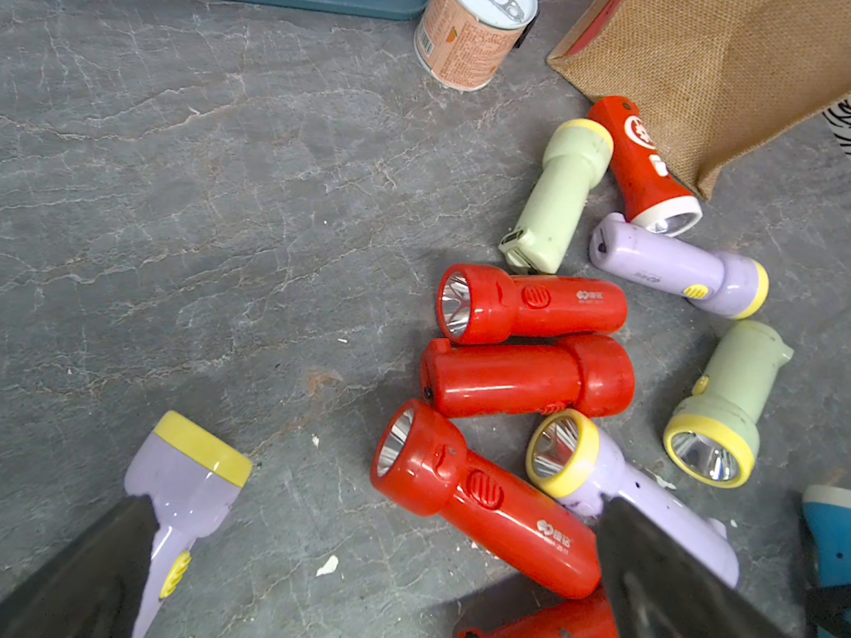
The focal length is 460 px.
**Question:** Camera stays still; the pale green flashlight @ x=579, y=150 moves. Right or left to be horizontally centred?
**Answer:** left

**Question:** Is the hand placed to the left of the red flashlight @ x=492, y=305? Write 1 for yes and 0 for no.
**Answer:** 1

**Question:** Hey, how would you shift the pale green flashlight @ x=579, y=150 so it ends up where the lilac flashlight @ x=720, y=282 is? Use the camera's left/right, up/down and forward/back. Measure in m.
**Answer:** 0.101m right; 0.088m down; 0.002m back

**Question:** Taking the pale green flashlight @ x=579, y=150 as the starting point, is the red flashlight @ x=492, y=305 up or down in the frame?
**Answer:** down

